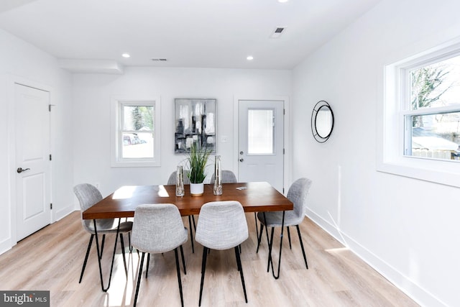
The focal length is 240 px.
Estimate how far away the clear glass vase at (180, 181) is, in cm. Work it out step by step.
Endpoints: (180, 165), (179, 196)
Real size ≈ 30.7 cm
Size in pixels = sqrt((180 - 179)^2 + (196 - 165)^2) = 31 px
Depth = focal length * real size / size in pixels = 240 * 30.7 / 31 = 237.7 cm
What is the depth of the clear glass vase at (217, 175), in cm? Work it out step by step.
Endpoints: (217, 155), (217, 195)
Real size ≈ 40.1 cm
Size in pixels = 195 - 155 = 40 px
Depth = focal length * real size / size in pixels = 240 * 40.1 / 40 = 240.6 cm
